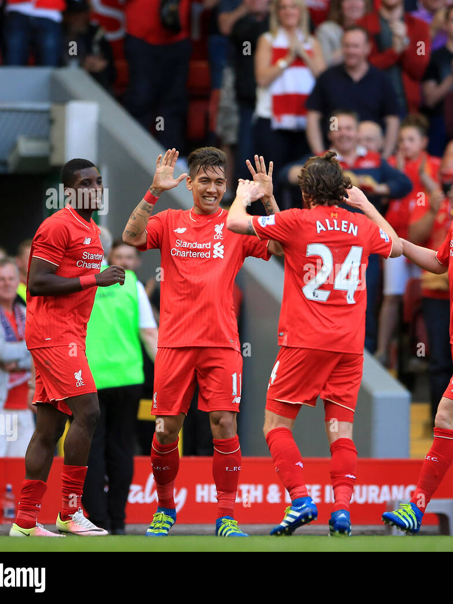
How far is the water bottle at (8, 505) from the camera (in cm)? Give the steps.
Opposite edges: (8, 483), (8, 522)
Real size ≈ 32.9 cm
Size in the image = 522 - 483 = 39 px
Focal length ≈ 1140 px
Distance = focal length * real size / size in the image = 1140 * 32.9 / 39 = 961.7 cm
